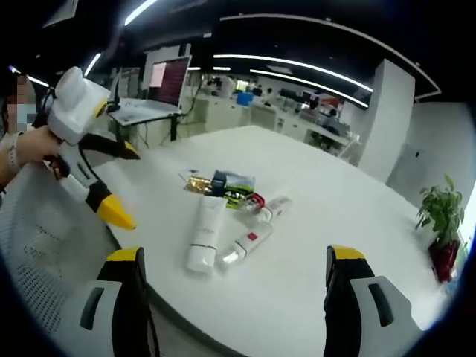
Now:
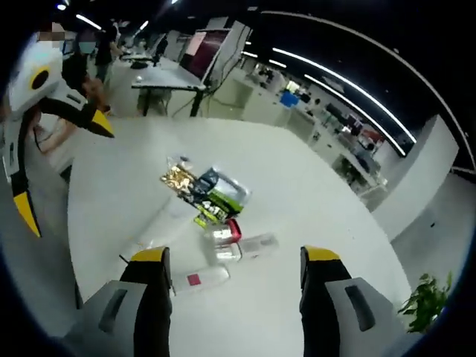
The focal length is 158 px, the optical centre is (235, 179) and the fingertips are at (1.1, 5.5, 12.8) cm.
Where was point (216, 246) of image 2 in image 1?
[252, 214]
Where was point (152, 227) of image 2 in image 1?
[203, 217]
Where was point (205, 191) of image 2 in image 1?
[222, 186]
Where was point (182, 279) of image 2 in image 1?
[244, 239]
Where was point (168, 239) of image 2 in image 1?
[219, 221]
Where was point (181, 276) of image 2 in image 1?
[242, 237]
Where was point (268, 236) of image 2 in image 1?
[282, 197]
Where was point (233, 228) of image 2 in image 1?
[258, 198]
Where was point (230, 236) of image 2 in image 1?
[257, 204]
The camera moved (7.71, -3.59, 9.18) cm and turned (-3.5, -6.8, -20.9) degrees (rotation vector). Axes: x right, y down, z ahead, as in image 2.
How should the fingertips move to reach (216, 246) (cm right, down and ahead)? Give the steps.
In image 1: (252, 214)
Lens distortion: small
Without the rotation = (252, 214) rotated by (3.5, 6.8, 20.9) degrees = (259, 212)
Shift in x = 259 − 216 = 43 px
Pixels from centre = 259 − 235 = 24 px
Depth = (focal length × move right − pixels from centre × move ahead) / shift = (158 × 7.71 − 24 × 9.18) / 43 = (1218.18 − 220.32) / 43 = 997.86 / 43 = 23.2 cm
Right of the camera ≈ -3.1 cm
Down from the camera ≈ 10.7 cm
Offset = (right, down, depth) − fingertips = (-3.1, 10.7, 23.2) − (1.1, 5.5, 12.8) = (-4.2, 5.2, 10.4) cm
Would closing now pinch that exact spot? no
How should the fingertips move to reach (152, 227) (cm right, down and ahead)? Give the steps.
In image 1: (203, 217)
Lens distortion: too large to triangulate
Estimated depth ≈ 20.3 cm
Right of the camera ≈ -12.2 cm
Down from the camera ≈ 7.1 cm
Offset = (right, down, depth) − fingertips = (-12.2, 7.1, 20.3) − (1.1, 5.5, 12.8) = (-13.3, 1.6, 7.5) cm
Would closing now pinch that exact spot? no
